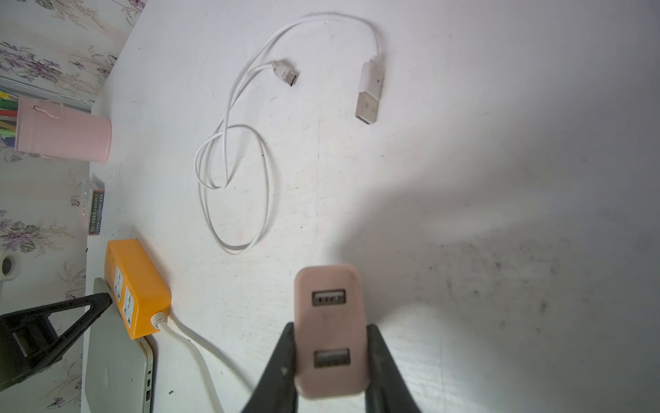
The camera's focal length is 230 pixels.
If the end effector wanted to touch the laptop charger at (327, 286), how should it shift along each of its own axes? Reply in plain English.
Shift 1 millimeter to the left, 23 millimeters up and 4 millimeters forward.
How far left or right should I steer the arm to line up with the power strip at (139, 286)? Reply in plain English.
For the power strip at (139, 286): 216 millimeters to the left.
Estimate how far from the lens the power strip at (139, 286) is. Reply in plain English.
Somewhere near 260 millimeters.
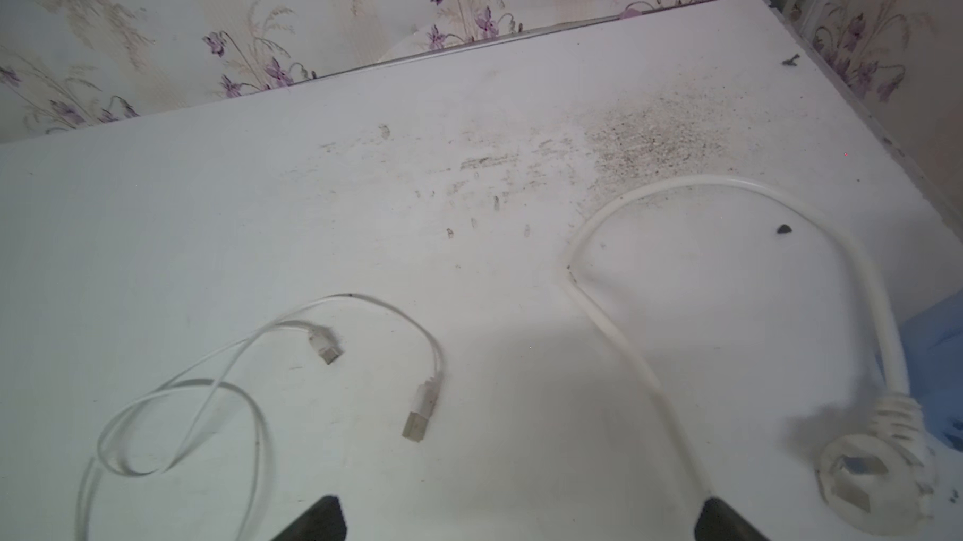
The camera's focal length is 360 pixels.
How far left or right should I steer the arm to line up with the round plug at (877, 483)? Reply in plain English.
For the round plug at (877, 483): 140 millimeters to the right.
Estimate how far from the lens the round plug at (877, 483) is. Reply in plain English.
Somewhere near 136 millimeters.
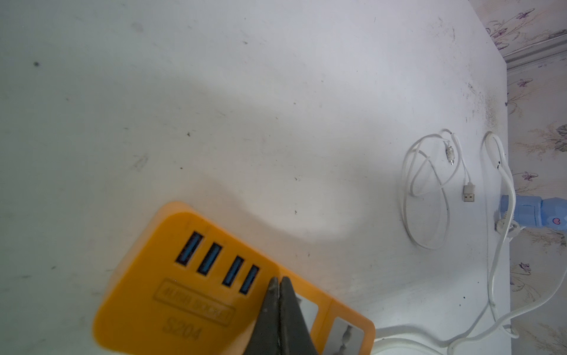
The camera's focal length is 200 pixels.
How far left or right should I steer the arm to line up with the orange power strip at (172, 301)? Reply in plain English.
For the orange power strip at (172, 301): 38 millimeters to the left.
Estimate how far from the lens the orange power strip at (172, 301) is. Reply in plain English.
Somewhere near 68 millimeters.
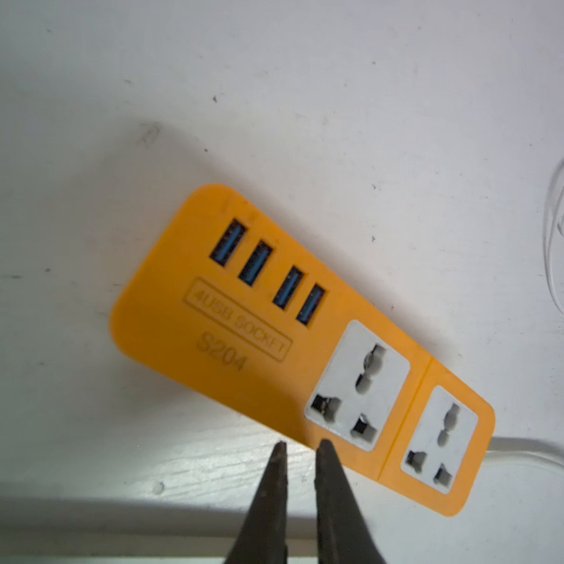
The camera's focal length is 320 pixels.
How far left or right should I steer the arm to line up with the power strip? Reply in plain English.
For the power strip: 3 millimeters to the left.
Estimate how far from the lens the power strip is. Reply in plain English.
Somewhere near 102 millimeters.
